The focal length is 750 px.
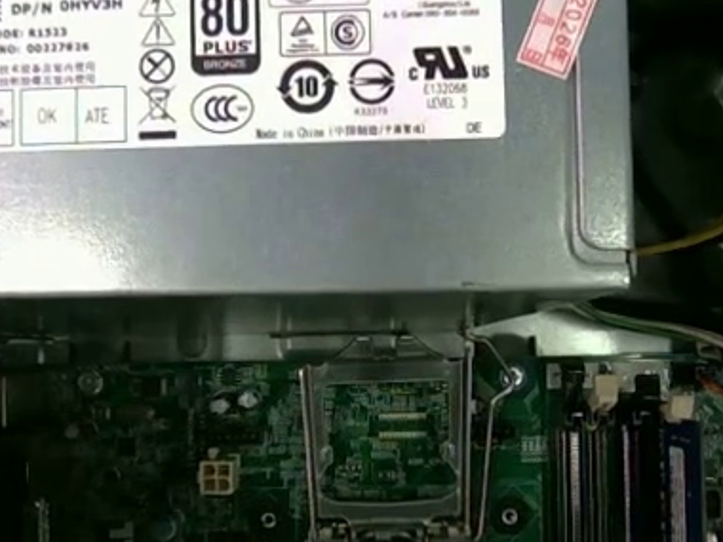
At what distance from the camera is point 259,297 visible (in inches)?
3.96

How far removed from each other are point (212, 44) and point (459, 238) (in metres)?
0.040

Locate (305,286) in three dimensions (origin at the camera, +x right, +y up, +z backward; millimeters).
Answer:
(-7, -2, -95)

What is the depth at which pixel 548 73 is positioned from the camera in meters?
0.099

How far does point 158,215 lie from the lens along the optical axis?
0.315 ft

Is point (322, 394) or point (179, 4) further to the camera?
point (322, 394)

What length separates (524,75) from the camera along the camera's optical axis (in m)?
0.098

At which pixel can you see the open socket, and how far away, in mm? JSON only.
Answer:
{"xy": [387, 430], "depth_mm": 232}

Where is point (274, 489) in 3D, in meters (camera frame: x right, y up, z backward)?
(-0.027, -0.068, -0.229)

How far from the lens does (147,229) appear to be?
0.314ft

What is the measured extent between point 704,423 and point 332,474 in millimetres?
118

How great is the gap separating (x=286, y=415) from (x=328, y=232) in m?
0.147

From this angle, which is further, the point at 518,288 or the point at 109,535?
the point at 109,535

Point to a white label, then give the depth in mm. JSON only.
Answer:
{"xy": [217, 65], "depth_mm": 98}

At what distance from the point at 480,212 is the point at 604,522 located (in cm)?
16.5

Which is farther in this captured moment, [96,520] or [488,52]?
[96,520]

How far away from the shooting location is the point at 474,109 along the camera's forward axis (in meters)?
0.098

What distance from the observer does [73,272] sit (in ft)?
0.312

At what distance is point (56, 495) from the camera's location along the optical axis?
0.229 m
